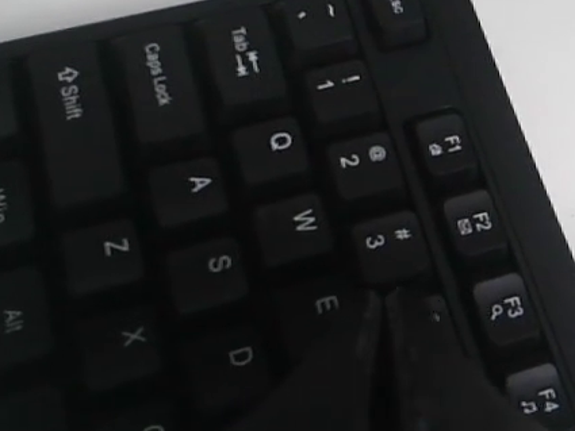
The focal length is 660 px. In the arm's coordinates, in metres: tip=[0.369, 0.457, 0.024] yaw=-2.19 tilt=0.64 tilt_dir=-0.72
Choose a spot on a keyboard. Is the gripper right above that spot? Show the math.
Keyboard: pixel (183, 185)
Where the gripper would land: (374, 373)
Gap right in the image ~ -0.042 m
Gap up in the image ~ 0.038 m
Image right, in the arm's axes = (cos(yaw), sin(yaw)) = (cos(-2.19), sin(-2.19)) = (-0.580, -0.814)
Image up, in the arm's axes = (-sin(yaw), cos(yaw)) = (0.814, -0.580)
Move = gap right * image right + gap up * image up = -0.042 * (-0.580, -0.814) + 0.038 * (0.814, -0.580) = (0.055, 0.012) m
Goal = tip + move = (0.369, 0.457) + (0.055, 0.012) = (0.424, 0.469) m
Distance to move = sqrt(0.055**2 + 0.012**2) = 0.056 m
Lined up (within 0.02 m)? 0.056 >= 0.02, so no
